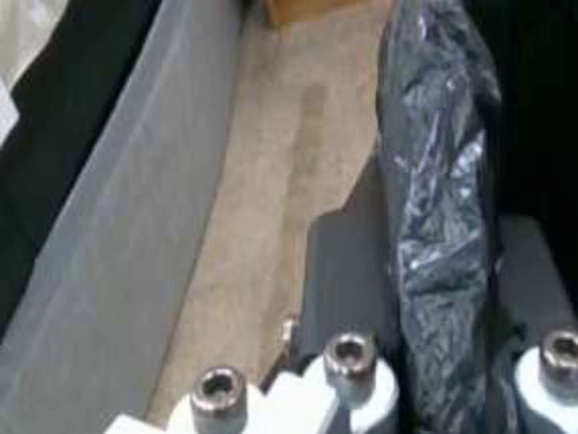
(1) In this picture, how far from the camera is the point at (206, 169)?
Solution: About 98.9 cm.
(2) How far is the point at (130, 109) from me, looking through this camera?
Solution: About 84.9 cm.
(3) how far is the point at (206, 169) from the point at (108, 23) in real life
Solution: About 21.3 cm.
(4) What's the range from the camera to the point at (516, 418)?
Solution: About 8.9 cm.
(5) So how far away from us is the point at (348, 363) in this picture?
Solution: About 9.3 cm.
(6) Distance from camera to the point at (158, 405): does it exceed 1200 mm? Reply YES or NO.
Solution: NO.
